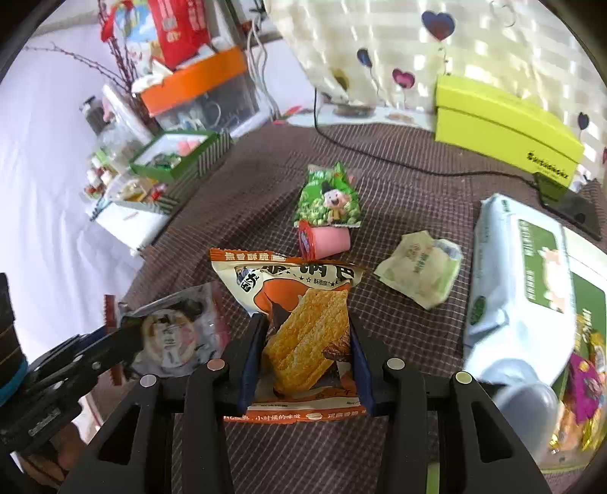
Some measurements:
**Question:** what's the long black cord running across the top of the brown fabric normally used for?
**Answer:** it's normally used to carry power or data to a device.

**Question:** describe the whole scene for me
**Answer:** a black gripper is reaching toward an orange and white snack packet on a brown checked cloth. other small packets, a pink item and a big white pack with a green label lie around it. behind them are a yellow-green box, a clear container with an orange lid and a pale curtain with heart-shaped balloons on it.

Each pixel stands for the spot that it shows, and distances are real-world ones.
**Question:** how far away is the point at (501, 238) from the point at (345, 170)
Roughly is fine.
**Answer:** 21 centimetres

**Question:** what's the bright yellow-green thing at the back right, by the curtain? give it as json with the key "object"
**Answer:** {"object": "box"}

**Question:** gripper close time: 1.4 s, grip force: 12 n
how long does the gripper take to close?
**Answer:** 1.4 s

